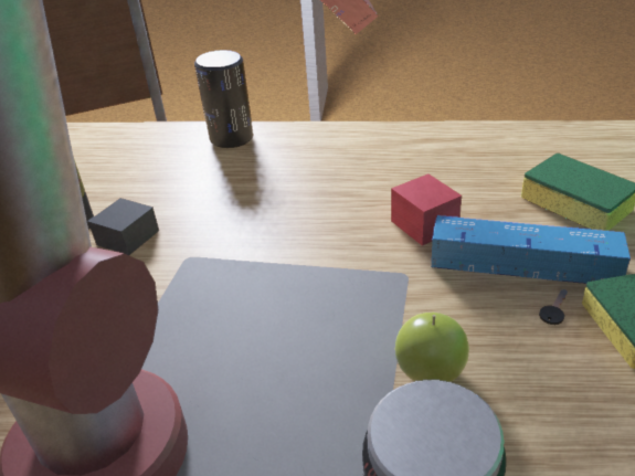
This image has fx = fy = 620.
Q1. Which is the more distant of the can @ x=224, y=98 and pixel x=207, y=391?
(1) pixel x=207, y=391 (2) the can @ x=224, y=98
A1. 2

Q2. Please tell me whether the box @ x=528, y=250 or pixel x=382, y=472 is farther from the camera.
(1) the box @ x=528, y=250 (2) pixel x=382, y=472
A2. 1

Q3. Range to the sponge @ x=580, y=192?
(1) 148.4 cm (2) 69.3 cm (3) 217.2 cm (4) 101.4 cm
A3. 2

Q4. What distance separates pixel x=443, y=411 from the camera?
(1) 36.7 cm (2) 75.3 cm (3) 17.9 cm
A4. 1

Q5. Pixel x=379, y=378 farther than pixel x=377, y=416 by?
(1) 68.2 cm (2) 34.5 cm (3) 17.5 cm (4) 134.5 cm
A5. 3

